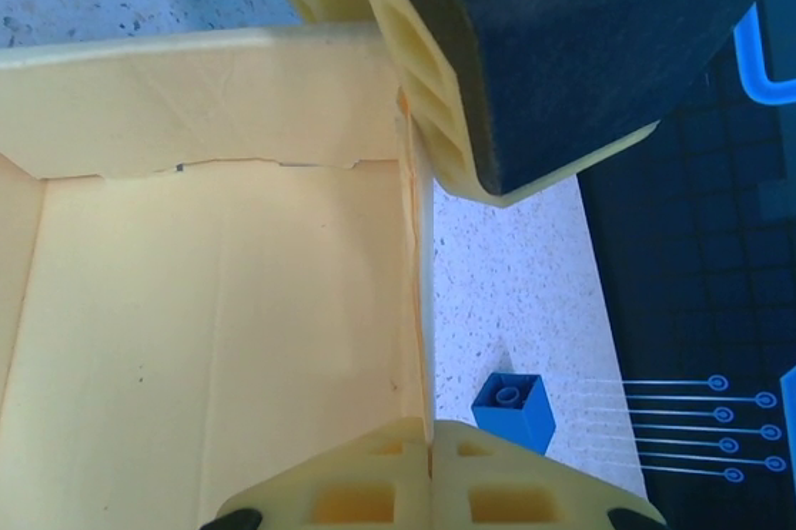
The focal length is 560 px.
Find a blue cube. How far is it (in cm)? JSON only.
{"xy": [512, 409], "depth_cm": 29.7}
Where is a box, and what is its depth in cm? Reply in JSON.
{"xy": [199, 210], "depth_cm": 14.8}
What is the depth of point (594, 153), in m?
0.085
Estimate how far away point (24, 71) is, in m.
0.112
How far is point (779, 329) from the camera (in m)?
0.505
